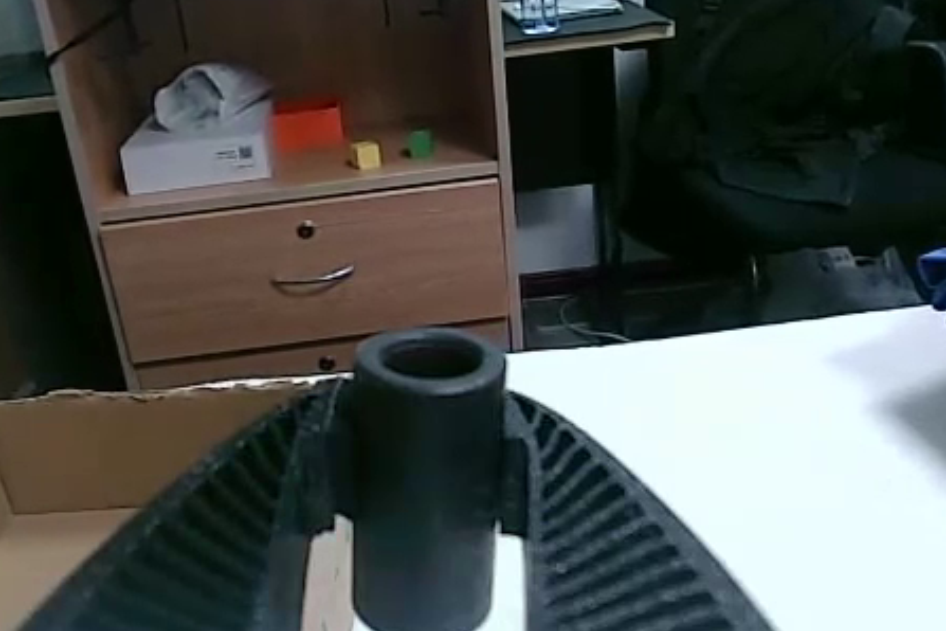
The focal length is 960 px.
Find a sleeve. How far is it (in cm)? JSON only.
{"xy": [428, 528], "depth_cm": 12.5}
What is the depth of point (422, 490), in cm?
12.3
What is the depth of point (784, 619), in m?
0.271
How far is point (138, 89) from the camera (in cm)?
111.1
